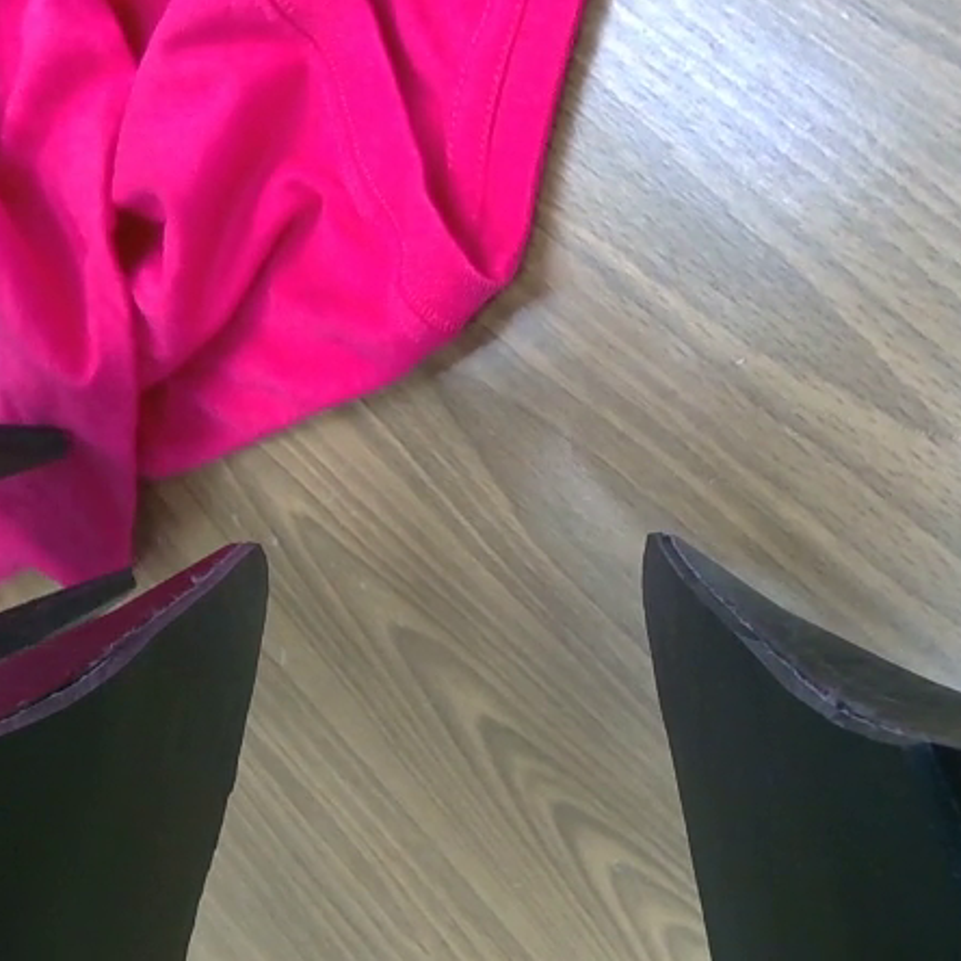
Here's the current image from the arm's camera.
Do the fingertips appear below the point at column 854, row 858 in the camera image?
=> Nope.
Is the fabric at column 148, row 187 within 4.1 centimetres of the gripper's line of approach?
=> Nope.
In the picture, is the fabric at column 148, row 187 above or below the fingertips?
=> Above.
